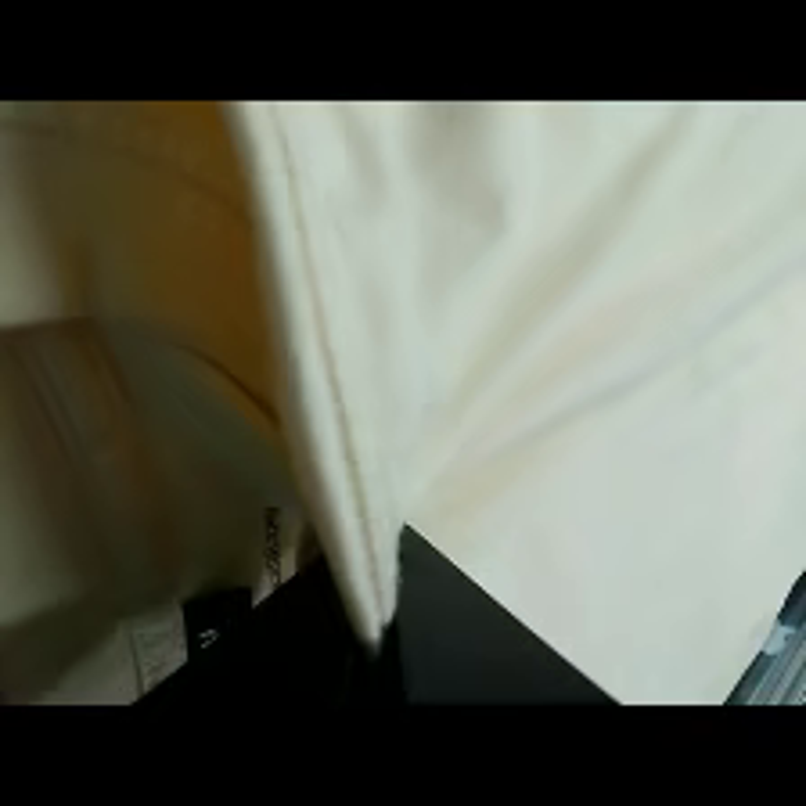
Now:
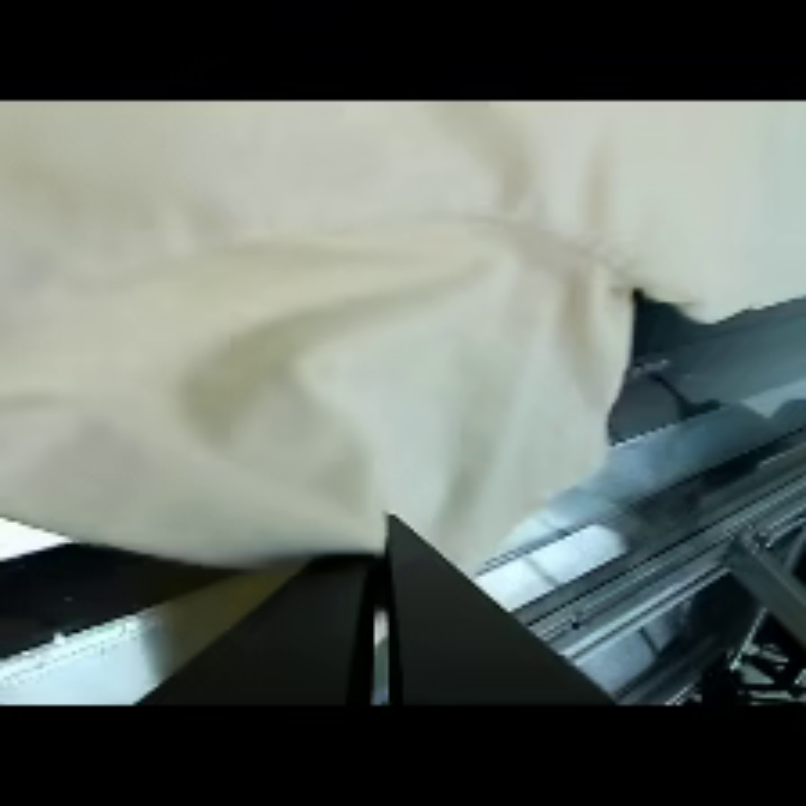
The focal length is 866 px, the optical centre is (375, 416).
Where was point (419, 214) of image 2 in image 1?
out of view
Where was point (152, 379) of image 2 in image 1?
out of view
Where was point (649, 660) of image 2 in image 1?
out of view
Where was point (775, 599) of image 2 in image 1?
out of view
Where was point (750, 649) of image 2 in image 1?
out of view
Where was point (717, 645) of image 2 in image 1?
out of view
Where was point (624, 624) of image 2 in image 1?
out of view
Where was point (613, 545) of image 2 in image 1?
out of view
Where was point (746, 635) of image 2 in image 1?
out of view
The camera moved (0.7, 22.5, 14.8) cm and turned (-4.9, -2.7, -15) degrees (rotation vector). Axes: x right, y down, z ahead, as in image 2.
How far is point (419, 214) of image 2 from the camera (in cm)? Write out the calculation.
Same point in image 1: out of view, so can't triangulate
Estimated depth ~ 20.5 cm
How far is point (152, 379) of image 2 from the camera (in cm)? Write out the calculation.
Same point in image 1: out of view, so can't triangulate
Estimated depth ~ 17.1 cm
